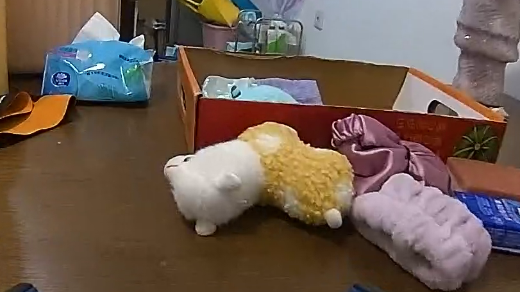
Say someone nudges the blue tissue pack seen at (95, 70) straight away from the middle of the picture. Would it slide right or left?
left
After spinning the image half a turn, is the blue tissue pack on the left-hand side?
no
